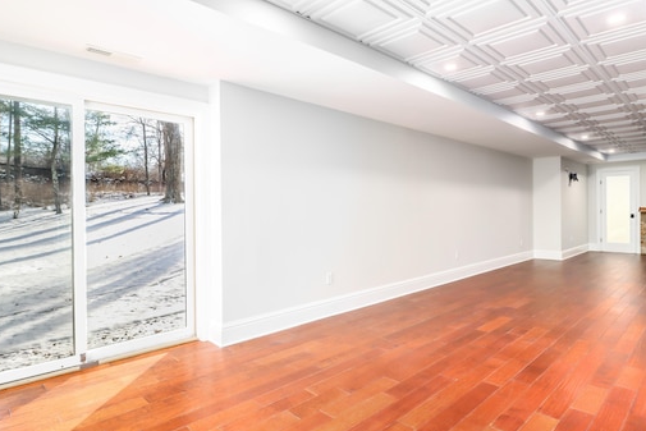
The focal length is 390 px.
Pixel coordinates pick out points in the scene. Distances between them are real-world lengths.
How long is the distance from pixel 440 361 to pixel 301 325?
1.46 metres

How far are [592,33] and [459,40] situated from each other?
0.99 meters

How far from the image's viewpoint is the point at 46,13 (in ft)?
7.29

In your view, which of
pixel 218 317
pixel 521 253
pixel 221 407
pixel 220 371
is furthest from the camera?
pixel 521 253

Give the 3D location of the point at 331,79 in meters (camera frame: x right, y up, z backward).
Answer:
(0.08, 1.16, -3.35)

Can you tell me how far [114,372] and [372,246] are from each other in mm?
2953

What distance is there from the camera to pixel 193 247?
3.60 meters

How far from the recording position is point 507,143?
6.56 meters

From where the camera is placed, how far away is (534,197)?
8.64 meters

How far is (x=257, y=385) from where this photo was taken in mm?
2652

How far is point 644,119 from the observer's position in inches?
222

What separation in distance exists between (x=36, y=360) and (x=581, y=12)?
177 inches

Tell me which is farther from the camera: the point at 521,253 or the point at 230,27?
the point at 521,253

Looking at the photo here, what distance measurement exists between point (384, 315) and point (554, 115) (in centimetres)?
379

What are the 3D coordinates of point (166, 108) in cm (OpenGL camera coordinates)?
(-132, 91, -334)

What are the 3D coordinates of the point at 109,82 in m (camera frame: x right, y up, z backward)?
(-1.63, 1.02, -3.04)

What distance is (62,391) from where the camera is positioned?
261cm

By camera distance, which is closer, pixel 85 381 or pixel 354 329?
pixel 85 381

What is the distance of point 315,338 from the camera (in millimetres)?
3558

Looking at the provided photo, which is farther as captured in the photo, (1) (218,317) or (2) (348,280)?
(2) (348,280)

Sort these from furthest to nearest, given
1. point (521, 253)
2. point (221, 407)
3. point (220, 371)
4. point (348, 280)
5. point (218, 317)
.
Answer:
point (521, 253) > point (348, 280) > point (218, 317) > point (220, 371) > point (221, 407)

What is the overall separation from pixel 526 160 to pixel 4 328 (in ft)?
29.2

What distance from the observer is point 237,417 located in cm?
225
